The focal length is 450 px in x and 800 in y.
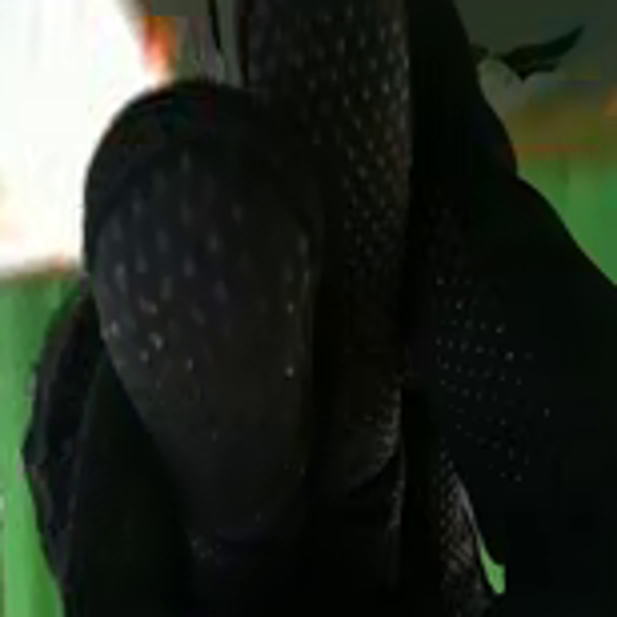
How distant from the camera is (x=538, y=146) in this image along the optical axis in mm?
365

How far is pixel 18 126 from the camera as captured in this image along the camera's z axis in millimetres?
213

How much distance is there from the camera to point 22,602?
1229 millimetres

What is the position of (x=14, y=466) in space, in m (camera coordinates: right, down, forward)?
(-0.857, 0.259, 1.257)

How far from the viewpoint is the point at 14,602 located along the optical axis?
1227mm

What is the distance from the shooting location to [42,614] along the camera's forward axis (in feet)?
4.037

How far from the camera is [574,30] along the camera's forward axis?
246 mm

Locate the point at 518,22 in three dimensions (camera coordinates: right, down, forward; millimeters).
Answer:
(105, -81, 234)

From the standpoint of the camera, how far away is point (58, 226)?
324 mm

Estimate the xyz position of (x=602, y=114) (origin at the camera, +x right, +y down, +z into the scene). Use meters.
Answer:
(0.210, -0.078, 0.336)

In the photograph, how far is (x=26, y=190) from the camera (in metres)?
0.267

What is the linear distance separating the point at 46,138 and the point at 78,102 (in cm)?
3.2

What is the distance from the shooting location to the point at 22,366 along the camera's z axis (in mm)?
1276

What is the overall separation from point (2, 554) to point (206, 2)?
142.4 cm
